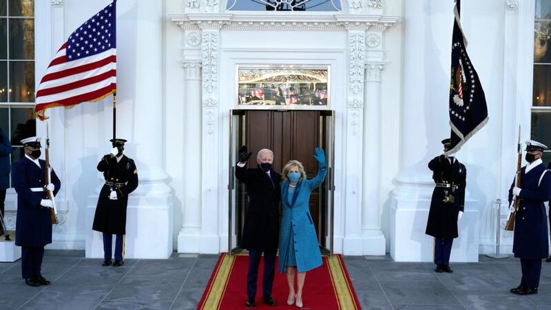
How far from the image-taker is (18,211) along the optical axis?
21.9 ft

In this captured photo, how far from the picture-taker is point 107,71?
7770 mm

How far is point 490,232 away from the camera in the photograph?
342 inches

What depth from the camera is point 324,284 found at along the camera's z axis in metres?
6.89

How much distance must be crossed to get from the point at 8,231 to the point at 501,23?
7920 mm

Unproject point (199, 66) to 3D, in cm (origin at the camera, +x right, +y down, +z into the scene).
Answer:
(-112, -131, 860)

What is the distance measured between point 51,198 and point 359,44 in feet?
15.4

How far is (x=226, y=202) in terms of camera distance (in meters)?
8.70

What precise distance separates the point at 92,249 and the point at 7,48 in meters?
3.42

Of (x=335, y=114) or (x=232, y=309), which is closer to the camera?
(x=232, y=309)

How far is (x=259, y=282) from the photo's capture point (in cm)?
695

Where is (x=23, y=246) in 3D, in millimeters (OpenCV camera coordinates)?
(-2854, 1035, 6602)

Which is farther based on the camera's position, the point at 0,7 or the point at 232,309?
the point at 0,7

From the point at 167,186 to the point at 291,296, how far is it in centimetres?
318

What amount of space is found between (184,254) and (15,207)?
2.70 metres

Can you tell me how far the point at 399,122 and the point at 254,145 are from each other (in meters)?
2.18

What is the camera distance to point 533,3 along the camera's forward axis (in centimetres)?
854

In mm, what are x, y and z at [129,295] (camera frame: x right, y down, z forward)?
(-1593, 1533, 6367)

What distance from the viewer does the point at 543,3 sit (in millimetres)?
8766

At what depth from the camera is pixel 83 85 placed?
7.80 m

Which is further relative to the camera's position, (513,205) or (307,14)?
(307,14)
